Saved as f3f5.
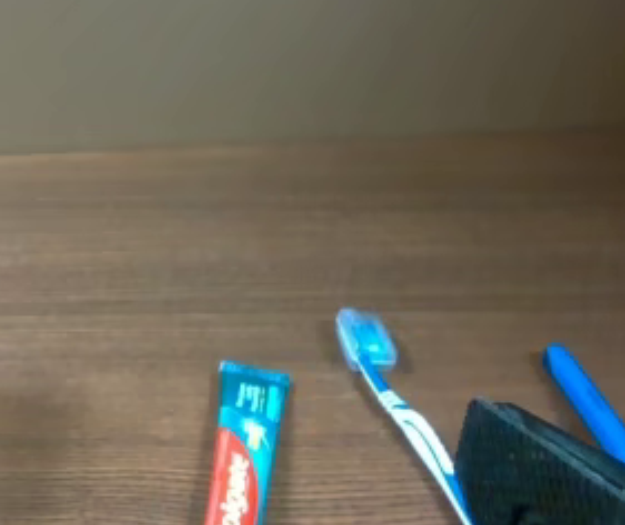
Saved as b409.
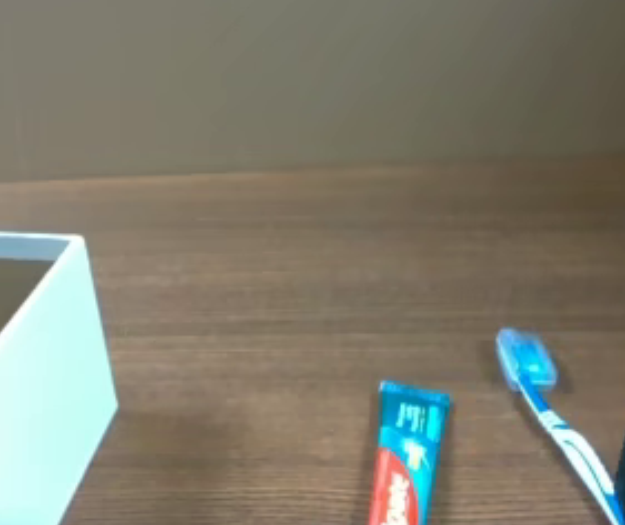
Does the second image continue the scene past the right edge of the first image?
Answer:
No.
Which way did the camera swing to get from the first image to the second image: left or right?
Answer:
Left.
